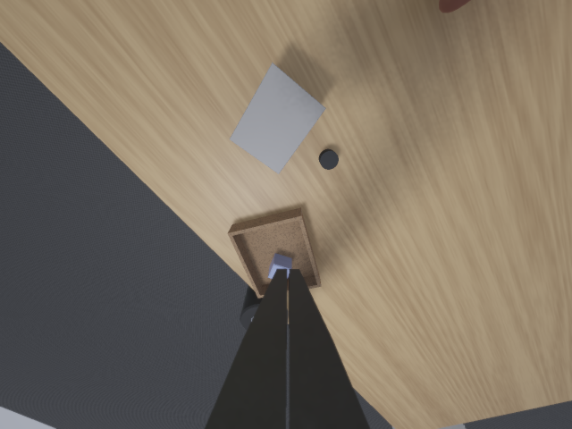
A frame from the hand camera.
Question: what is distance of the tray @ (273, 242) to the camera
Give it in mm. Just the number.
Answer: 323

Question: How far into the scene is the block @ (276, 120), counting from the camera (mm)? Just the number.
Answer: 195

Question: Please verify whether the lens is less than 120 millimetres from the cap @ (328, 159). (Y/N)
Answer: N.

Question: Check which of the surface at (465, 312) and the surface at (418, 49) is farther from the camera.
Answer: surface at (465, 312)

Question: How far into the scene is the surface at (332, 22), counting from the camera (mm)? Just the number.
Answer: 207

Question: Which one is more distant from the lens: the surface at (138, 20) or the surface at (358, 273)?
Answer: surface at (358, 273)

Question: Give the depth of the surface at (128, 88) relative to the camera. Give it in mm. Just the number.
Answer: 238

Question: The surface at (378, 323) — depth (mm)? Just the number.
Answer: 404

